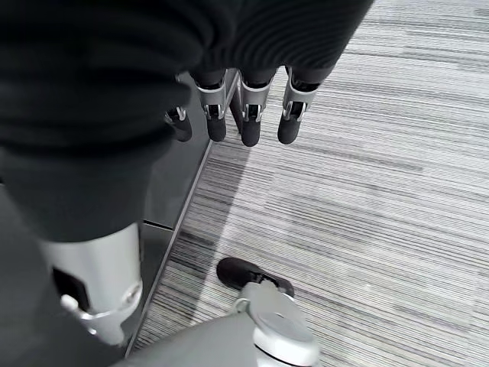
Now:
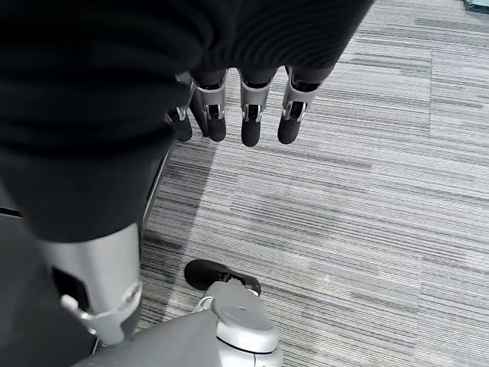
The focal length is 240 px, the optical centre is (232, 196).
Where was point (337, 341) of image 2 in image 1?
[376, 355]
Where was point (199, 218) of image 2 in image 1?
[232, 215]
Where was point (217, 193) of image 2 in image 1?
[251, 191]
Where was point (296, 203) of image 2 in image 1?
[335, 206]
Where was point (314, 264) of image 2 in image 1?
[353, 271]
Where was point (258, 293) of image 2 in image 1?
[293, 298]
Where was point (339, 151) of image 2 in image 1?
[386, 151]
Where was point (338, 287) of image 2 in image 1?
[379, 298]
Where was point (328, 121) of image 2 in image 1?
[375, 118]
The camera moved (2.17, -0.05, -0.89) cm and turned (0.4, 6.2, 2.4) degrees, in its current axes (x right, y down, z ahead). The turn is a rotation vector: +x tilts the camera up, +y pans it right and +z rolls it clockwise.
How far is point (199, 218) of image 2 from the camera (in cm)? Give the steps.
Match in image 1: (232, 215)
Lens distortion: small
Without the rotation = (232, 215) rotated by (-0.4, -6.2, -2.4) degrees = (207, 217)
Shift in x = 207 - 199 = 8 px, too small to triangulate
Estimated depth ≈ 62.6 cm
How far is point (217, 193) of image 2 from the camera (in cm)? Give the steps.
Match in image 1: (251, 191)
Lens distortion: small
Without the rotation = (251, 191) rotated by (-0.4, -6.2, -2.4) degrees = (225, 192)
Shift in x = 225 - 217 = 8 px, too small to triangulate
Estimated depth ≈ 64.0 cm
